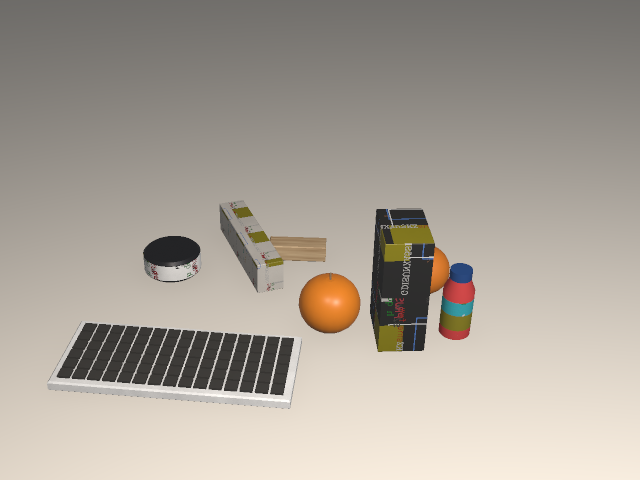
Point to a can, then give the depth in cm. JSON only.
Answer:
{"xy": [172, 259], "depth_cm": 127.3}

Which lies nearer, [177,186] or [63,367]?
[63,367]

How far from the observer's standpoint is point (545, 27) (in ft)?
7.952

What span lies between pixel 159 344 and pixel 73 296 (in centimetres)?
19.6

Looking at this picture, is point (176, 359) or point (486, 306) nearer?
point (176, 359)

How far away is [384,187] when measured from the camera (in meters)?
1.563

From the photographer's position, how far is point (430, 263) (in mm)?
1085

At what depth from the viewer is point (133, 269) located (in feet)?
4.304

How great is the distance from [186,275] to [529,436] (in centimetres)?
54.5

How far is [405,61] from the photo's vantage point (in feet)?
7.061

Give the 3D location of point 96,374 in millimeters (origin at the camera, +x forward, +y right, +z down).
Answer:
(1074, -277, 167)

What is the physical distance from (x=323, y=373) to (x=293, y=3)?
170.6 cm

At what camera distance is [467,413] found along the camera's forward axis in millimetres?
1053

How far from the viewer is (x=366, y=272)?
4.328 feet

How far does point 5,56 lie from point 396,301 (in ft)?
4.689

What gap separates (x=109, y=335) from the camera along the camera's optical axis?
1.143 m

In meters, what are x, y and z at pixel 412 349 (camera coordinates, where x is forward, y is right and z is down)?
(1.154, 0.123, 0.146)

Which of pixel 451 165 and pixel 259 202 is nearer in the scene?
pixel 259 202
